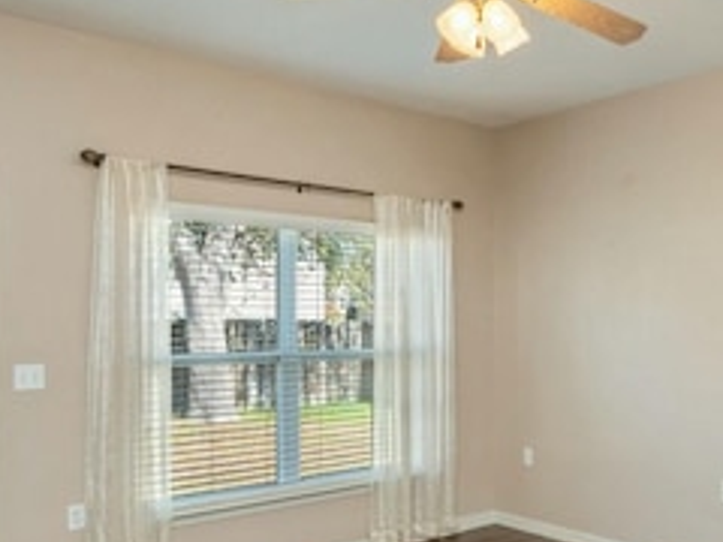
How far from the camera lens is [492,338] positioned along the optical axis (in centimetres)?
559

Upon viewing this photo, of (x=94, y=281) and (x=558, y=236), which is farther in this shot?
(x=558, y=236)

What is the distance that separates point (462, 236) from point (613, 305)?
3.98 feet

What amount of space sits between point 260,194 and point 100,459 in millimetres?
1598

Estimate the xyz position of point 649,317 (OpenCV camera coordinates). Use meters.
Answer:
(1.70, 0.27, 4.49)

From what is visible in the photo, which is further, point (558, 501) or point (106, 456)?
point (558, 501)

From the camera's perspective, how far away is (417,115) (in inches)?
210

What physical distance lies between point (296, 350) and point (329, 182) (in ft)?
3.31

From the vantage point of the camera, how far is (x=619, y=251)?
4.73 meters

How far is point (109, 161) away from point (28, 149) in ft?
1.07

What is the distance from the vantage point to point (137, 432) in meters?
4.20

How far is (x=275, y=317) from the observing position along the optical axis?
4842 mm

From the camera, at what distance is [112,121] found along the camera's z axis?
4.33 m

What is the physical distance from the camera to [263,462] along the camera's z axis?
4706 millimetres

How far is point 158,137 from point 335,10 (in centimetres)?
124

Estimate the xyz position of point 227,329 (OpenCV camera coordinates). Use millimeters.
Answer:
(-686, 346, 4674)

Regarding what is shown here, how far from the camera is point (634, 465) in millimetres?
4507

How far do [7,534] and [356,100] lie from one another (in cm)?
293

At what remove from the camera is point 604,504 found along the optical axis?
4.68 metres

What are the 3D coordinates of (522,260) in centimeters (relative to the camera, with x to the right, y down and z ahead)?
(113, -7, 545)
